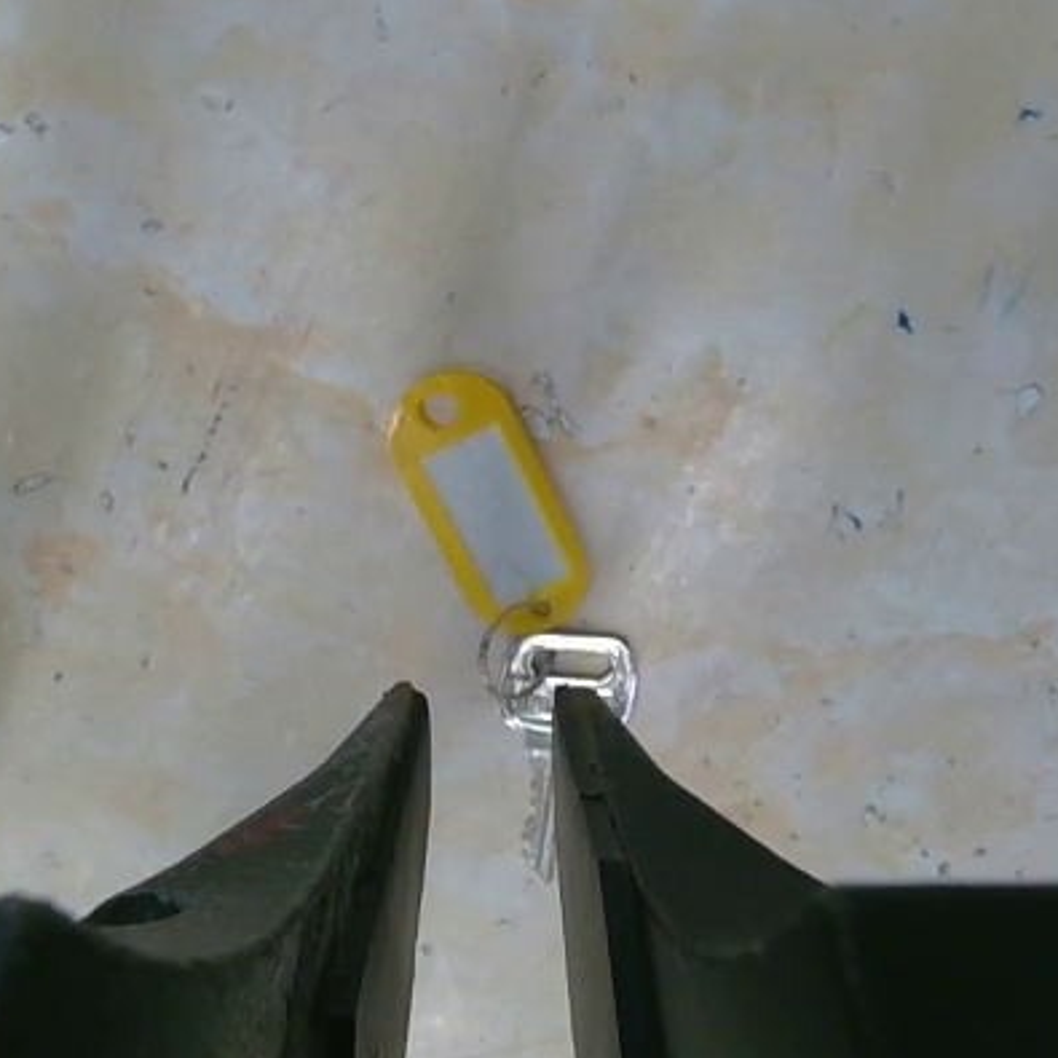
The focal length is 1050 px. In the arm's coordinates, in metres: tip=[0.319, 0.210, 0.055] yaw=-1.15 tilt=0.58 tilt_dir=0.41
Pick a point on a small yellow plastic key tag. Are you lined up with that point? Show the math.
Small yellow plastic key tag: at (464, 456)
Where the gripper would land: (496, 605)
Error right in the image ≈ -0.005 m
Error up in the image ≈ 0.028 m
Image right, in the arm's axes = (cos(yaw), sin(yaw)) = (cos(-1.15), sin(-1.15)) = (0.408, -0.913)
Image up, in the arm's axes = (-sin(yaw), cos(yaw)) = (0.913, 0.408)
Move = error right × image right + error up × image up = -0.005 × (0.408, -0.913) + 0.028 × (0.913, 0.408) = (0.024, 0.016) m
Target = tip + move = (0.319, 0.210) + (0.024, 0.016) = (0.343, 0.226) m
Length of the move = √(0.024² + 0.016²) = 0.029 m
Lined up (within 0.02 m)? 0.029 ≥ 0.02, so no
